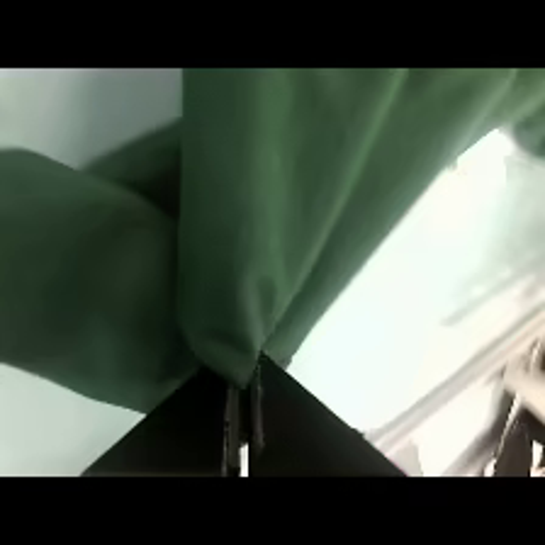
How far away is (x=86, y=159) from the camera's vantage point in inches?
6.75

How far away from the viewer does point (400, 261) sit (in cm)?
31.5

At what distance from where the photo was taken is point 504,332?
470 millimetres

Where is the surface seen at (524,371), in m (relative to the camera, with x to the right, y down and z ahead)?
(0.242, 0.080, 0.523)

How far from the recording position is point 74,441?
0.701ft

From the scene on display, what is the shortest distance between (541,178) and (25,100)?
0.351m

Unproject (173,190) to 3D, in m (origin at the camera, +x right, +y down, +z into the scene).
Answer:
(-0.025, -0.028, 0.181)

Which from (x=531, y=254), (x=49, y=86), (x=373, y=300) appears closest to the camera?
(x=49, y=86)

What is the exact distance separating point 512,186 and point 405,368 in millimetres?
134

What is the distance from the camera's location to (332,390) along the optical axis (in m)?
0.322

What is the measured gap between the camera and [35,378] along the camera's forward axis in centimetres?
19.1

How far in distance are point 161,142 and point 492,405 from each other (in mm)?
446

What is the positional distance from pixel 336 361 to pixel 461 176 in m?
0.121

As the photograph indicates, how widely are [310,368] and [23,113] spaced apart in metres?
0.191

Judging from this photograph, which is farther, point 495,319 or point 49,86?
point 495,319

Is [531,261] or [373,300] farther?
[531,261]

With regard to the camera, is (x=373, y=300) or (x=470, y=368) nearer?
(x=373, y=300)

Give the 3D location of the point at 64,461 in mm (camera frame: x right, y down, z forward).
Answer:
(-69, 66, 214)

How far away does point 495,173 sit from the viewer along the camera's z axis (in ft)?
1.130

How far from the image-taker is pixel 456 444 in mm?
498

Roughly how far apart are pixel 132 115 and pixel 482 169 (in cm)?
22.8

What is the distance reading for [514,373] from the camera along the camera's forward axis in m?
0.520

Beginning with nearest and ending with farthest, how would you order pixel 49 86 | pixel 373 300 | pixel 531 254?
1. pixel 49 86
2. pixel 373 300
3. pixel 531 254
